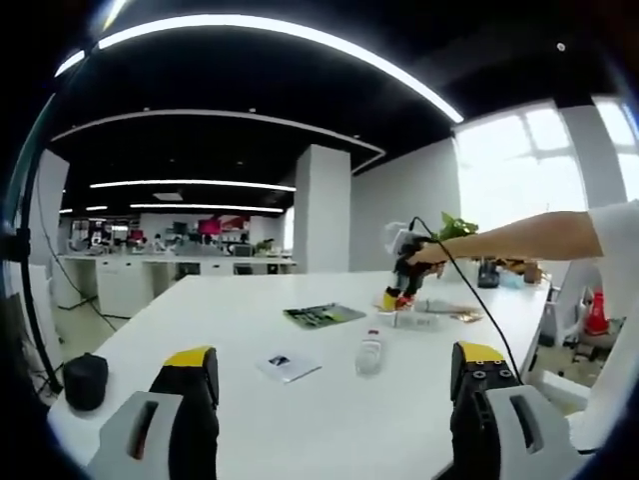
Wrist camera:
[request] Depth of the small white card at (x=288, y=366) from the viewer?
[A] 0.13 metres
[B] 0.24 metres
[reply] [B]
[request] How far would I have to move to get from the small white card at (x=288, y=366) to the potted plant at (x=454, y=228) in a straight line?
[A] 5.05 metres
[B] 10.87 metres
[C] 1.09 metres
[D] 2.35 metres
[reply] [C]
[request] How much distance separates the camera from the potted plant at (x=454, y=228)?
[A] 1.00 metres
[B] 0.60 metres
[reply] [A]
